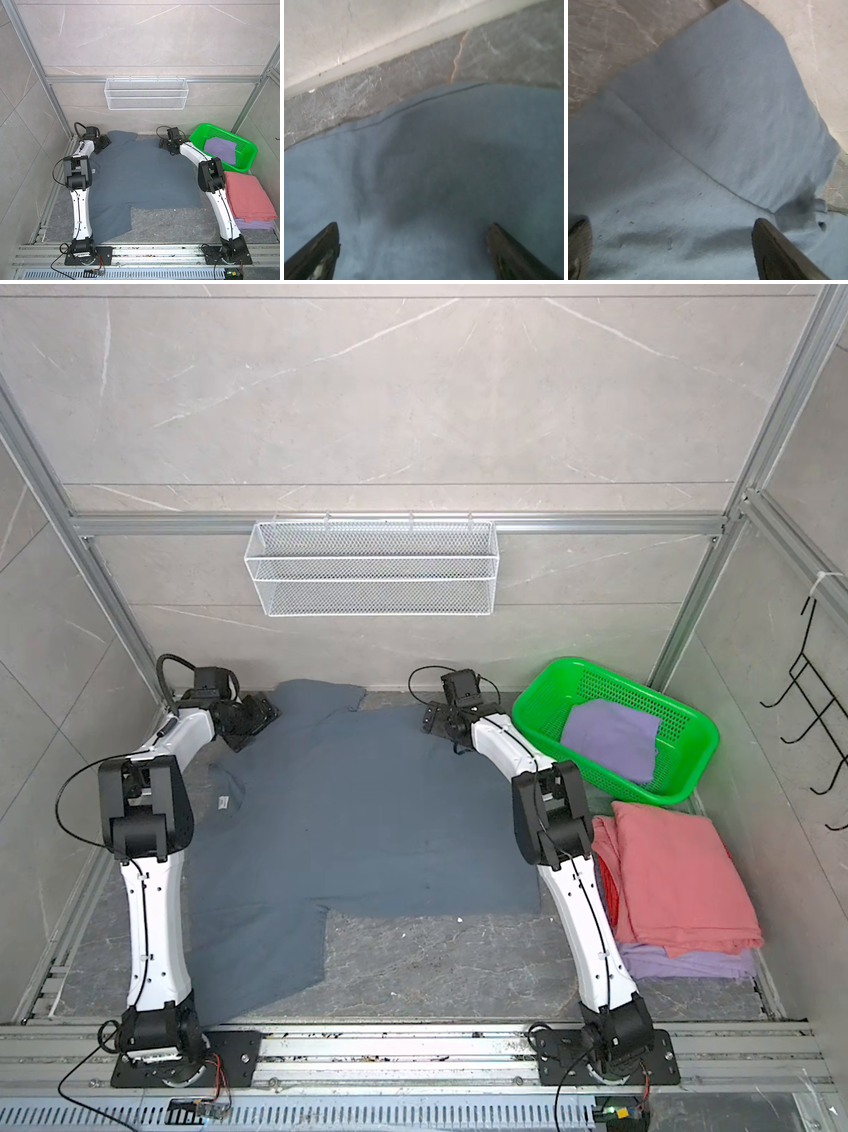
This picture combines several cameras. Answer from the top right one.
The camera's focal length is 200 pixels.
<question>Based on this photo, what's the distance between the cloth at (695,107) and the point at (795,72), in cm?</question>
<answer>approximately 11.6 centimeters</answer>
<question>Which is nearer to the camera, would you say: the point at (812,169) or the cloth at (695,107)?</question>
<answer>the cloth at (695,107)</answer>
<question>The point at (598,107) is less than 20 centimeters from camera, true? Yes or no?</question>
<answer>yes</answer>
